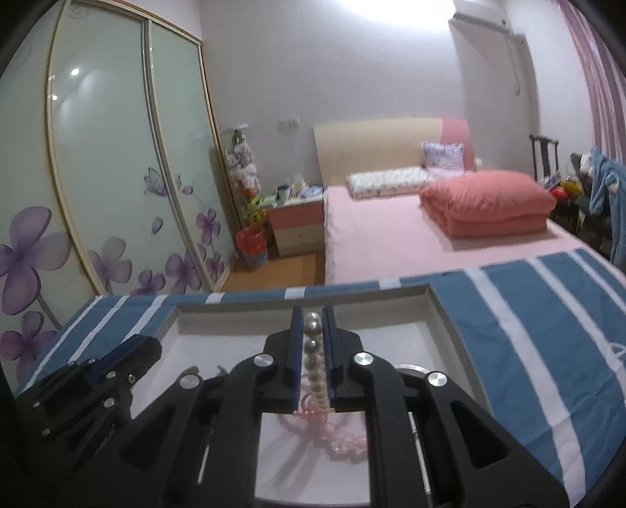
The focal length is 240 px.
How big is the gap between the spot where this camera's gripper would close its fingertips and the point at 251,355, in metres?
0.150

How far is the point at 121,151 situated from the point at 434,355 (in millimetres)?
1484

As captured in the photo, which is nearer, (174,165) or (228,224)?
(174,165)

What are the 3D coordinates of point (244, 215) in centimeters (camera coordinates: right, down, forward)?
(-62.2, -36.2, 214.8)

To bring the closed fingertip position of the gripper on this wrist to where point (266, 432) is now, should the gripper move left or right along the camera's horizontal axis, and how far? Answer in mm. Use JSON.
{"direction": "left", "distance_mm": 39}

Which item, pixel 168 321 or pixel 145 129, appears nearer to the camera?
pixel 168 321

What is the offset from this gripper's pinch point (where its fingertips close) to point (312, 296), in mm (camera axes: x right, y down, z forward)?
(-1, 10, 141)

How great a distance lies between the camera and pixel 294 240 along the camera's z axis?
80.12 inches

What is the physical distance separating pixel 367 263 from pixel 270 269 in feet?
3.785

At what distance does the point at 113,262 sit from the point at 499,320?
1.326m

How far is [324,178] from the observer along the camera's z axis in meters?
2.048

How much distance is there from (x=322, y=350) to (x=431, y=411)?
68mm

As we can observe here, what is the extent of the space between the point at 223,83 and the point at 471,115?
95.19 inches

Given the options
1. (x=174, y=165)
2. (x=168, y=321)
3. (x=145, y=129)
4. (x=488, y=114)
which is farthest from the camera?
(x=488, y=114)

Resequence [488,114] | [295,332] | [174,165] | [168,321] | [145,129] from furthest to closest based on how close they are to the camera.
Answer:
[488,114] > [174,165] > [145,129] > [168,321] > [295,332]

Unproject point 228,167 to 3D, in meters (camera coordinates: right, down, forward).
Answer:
(-0.742, -0.779, 1.952)

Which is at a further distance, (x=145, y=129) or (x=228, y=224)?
(x=228, y=224)

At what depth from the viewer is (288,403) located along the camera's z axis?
0.213 feet

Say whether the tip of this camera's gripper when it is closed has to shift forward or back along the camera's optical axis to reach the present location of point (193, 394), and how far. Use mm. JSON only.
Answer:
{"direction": "back", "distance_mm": 71}

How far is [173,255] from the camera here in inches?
52.97

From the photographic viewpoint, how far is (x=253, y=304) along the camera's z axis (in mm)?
276

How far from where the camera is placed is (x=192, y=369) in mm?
224

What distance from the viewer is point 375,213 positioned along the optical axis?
142.4 centimetres

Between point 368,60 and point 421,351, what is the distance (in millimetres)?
2328

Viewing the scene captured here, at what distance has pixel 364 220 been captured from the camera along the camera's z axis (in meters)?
1.354

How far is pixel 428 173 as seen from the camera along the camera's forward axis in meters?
1.705

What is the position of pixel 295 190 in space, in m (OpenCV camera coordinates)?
(-0.146, -0.554, 2.027)
